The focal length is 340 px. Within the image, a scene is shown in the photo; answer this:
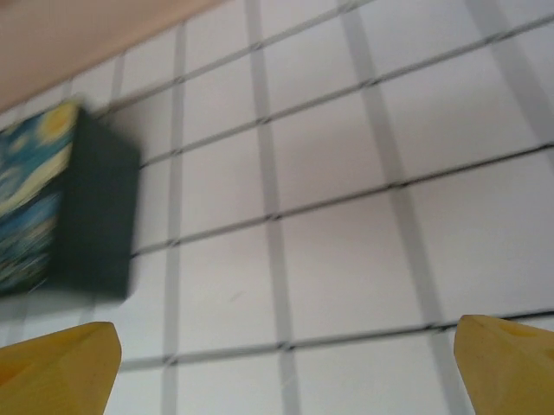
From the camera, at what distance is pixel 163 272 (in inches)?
12.08

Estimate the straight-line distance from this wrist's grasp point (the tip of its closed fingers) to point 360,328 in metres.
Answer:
0.15

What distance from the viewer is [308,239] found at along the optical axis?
264 mm

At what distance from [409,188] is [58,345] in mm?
229

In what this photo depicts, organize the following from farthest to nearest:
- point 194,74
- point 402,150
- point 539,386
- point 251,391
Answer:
point 194,74
point 402,150
point 251,391
point 539,386

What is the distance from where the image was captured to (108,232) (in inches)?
11.92

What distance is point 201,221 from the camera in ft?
1.02

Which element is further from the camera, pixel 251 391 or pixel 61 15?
pixel 61 15

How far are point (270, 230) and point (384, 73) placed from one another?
0.17 meters

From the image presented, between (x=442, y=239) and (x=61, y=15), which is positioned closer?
(x=442, y=239)

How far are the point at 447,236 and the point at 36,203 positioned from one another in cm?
31.0

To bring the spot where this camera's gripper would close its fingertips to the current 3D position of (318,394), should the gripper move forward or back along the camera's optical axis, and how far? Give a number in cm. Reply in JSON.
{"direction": "forward", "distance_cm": 12.9}

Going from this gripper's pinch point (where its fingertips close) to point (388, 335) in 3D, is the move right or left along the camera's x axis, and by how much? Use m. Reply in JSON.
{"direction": "right", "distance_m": 0.070}

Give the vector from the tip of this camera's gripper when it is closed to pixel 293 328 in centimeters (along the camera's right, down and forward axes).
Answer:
(1.0, 5.0, 15.0)

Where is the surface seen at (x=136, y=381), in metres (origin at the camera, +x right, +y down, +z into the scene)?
(-0.115, 0.140, 0.278)

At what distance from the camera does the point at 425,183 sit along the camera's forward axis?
0.24m

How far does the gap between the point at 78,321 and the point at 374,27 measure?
394 millimetres

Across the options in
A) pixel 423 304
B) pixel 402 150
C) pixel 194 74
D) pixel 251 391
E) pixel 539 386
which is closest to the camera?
pixel 539 386

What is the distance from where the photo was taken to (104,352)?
0.286 feet

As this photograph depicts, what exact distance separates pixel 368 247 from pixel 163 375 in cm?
19.0

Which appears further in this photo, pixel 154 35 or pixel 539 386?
pixel 154 35

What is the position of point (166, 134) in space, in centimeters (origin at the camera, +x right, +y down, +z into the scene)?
(-12.0, -8.4, 37.2)

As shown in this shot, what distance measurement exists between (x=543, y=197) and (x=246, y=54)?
0.30 meters

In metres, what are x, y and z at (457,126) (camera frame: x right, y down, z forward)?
(0.133, -0.062, 0.250)

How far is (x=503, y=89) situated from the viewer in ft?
0.81

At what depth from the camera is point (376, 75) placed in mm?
293

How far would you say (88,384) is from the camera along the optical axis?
0.08 m
